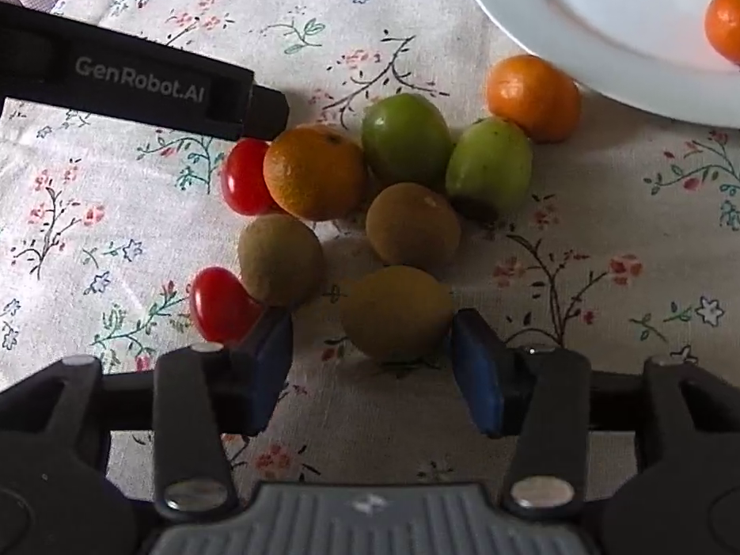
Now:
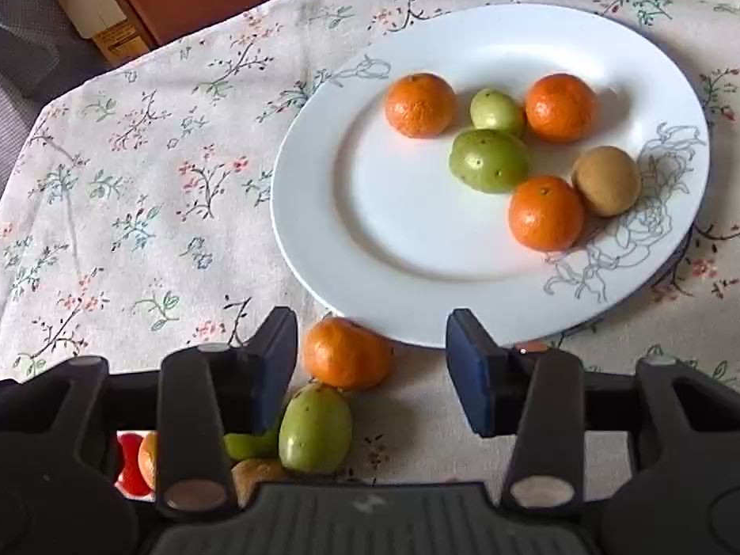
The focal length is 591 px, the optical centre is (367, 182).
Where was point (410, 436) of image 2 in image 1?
[586, 202]
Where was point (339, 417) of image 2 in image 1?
[520, 157]
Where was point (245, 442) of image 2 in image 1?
[404, 160]
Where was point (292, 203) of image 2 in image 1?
out of view
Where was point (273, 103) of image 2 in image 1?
out of view
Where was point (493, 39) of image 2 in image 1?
out of view
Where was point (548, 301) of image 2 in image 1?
out of view
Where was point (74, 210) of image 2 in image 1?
out of view
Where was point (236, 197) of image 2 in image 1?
out of view
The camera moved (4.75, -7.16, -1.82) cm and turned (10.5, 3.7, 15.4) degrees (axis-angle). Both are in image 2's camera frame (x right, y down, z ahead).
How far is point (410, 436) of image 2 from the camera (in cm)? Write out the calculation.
Match in image 1: (586, 202)
Lens distortion: too large to triangulate
Depth ≈ 20.4 cm
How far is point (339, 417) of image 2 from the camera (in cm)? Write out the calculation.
Match in image 1: (520, 157)
Lens distortion: too large to triangulate
Depth ≈ 19.9 cm
